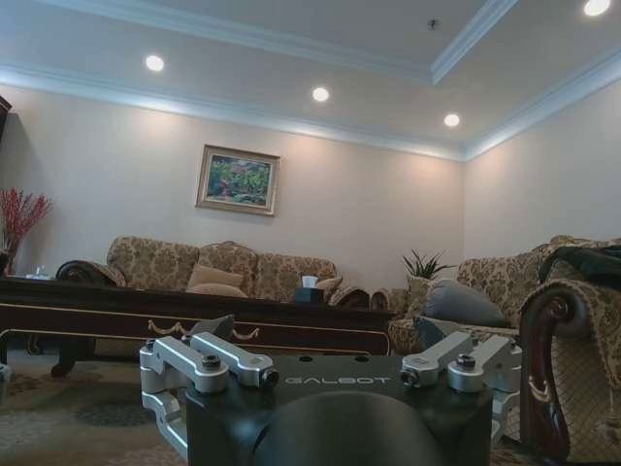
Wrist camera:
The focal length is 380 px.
deeper object, point (x=173, y=204) vs point (x=170, y=322)	Point (x=173, y=204)
Euclidean point (x=170, y=322)–point (x=390, y=135)	3.49 m
depth to point (x=410, y=117)	3.97 m
measured depth of point (x=613, y=182)	2.67 m
point (x=390, y=135) camera range	4.31 m
